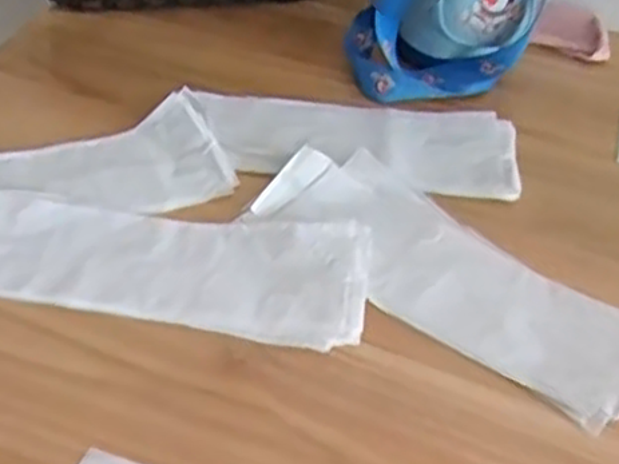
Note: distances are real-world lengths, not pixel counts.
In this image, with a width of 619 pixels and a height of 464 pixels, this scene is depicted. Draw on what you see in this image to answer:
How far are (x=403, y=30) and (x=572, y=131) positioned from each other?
15.5cm

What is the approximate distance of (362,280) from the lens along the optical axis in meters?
0.556

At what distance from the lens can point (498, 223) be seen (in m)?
0.617

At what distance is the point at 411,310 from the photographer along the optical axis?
546 mm

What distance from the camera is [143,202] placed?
606 mm

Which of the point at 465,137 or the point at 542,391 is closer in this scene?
the point at 542,391

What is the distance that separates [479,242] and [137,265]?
0.222 metres

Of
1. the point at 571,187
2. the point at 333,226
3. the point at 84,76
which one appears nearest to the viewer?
the point at 333,226

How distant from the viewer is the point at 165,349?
52.2 cm

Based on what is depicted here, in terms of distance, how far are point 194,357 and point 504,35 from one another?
0.361 metres

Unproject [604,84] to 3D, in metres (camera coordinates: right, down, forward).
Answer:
(0.245, -0.122, 0.742)

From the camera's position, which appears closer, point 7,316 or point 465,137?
point 7,316

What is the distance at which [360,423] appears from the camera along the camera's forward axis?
0.490 m

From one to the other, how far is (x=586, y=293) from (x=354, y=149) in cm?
19.1

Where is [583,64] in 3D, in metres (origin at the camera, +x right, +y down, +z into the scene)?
(0.232, -0.141, 0.758)

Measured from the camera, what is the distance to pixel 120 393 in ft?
1.640

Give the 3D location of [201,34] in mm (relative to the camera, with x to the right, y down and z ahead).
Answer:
(-94, -171, 787)

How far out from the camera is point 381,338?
532 millimetres

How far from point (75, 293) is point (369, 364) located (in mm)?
181

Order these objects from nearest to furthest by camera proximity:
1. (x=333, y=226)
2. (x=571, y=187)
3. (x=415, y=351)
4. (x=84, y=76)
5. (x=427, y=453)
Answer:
(x=427, y=453) < (x=415, y=351) < (x=333, y=226) < (x=571, y=187) < (x=84, y=76)

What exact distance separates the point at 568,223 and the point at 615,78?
192mm

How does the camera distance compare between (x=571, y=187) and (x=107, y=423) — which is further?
(x=571, y=187)

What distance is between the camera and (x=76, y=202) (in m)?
0.597
